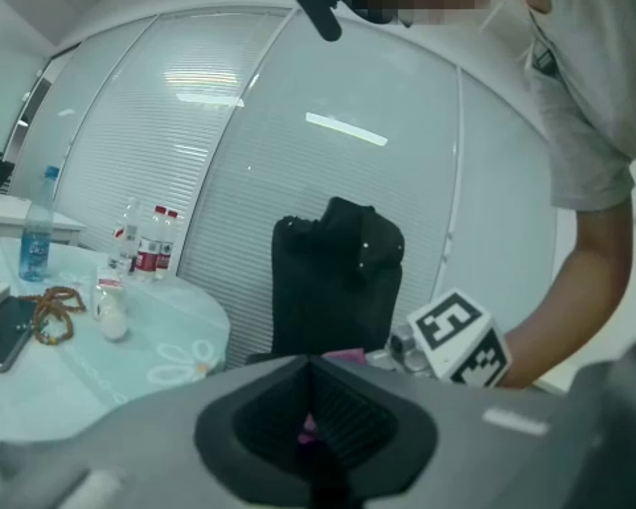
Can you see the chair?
Yes
